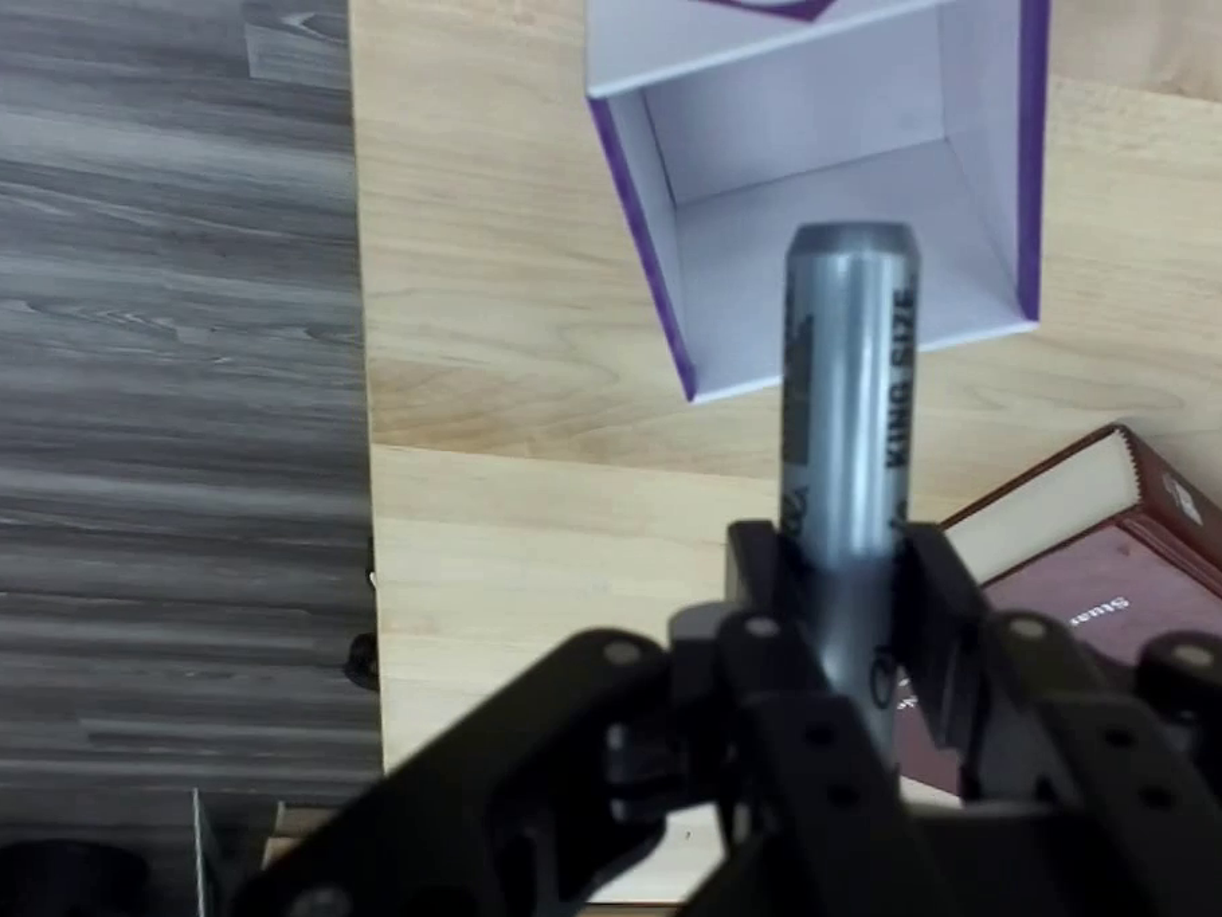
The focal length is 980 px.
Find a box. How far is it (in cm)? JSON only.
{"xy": [805, 106], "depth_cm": 26.2}
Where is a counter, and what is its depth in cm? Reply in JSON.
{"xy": [520, 361], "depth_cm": 32.8}
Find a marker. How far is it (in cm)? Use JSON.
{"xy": [853, 418], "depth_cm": 14.8}
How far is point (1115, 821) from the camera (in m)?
0.086
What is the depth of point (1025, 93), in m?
0.183
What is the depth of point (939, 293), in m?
0.231
